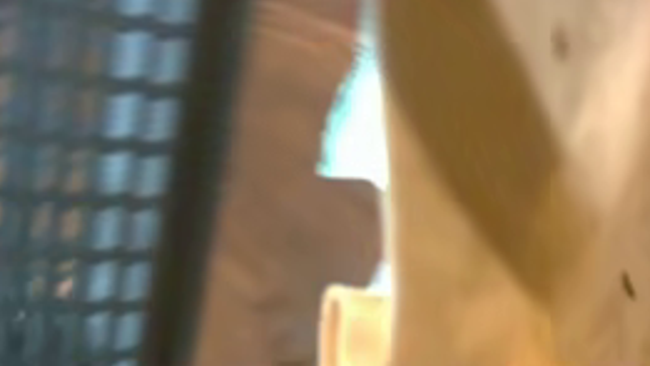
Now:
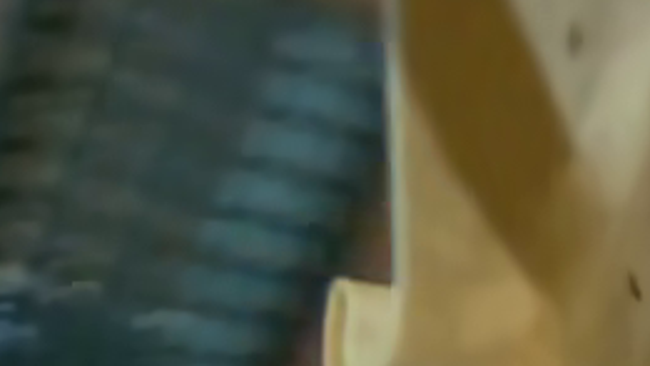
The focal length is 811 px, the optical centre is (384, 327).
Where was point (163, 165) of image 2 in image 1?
out of view
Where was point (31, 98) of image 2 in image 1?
out of view
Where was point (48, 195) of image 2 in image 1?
out of view
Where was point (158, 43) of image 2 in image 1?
out of view
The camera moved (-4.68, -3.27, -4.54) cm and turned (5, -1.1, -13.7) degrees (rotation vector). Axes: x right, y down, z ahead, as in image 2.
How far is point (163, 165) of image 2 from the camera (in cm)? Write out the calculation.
Same point in image 1: out of view, so can't triangulate
Depth by eye ≈ 50.2 cm
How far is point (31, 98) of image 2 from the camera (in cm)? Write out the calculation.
Same point in image 1: out of view, so can't triangulate
Depth by eye ≈ 45.7 cm
